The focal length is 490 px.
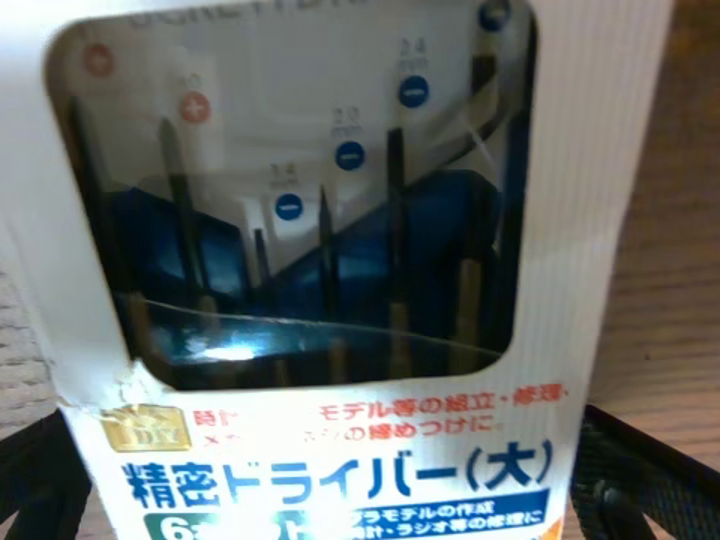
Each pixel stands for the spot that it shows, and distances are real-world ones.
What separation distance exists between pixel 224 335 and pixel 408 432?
29 mm

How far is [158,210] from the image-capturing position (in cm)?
6.5

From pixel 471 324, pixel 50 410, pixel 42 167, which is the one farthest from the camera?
pixel 50 410

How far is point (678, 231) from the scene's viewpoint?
0.085 m

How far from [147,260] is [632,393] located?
94mm

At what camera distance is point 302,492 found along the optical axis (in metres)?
0.073

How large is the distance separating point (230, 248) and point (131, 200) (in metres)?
0.015

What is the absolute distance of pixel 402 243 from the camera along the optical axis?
0.070 m

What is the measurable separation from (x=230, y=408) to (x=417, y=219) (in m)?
0.037

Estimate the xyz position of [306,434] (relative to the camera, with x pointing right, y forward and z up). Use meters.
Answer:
(-0.008, 0.068, -0.023)

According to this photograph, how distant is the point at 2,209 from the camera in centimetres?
5.2

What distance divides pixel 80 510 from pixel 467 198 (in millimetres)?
88

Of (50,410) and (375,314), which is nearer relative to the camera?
(375,314)

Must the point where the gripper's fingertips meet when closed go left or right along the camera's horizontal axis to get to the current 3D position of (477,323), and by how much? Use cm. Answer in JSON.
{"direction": "right", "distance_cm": 2.4}

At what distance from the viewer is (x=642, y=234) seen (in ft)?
0.279

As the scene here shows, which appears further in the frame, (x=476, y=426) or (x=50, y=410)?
(x=50, y=410)

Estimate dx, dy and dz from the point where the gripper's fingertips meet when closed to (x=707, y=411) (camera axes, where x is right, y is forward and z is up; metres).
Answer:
(0.078, 0.010, 0.005)

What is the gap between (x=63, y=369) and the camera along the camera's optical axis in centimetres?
6.1

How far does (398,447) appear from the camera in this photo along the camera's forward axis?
2.76 inches

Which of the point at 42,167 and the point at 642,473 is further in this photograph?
the point at 642,473

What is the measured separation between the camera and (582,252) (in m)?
0.059

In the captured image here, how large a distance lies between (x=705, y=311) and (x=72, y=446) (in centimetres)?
11.7

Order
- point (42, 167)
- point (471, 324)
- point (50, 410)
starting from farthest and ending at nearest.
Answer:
1. point (50, 410)
2. point (471, 324)
3. point (42, 167)

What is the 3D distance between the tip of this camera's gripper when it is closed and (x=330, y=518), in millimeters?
20

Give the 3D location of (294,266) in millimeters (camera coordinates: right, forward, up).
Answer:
(-9, 69, 1)

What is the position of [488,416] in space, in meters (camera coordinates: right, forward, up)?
(0.018, 0.069, -0.020)
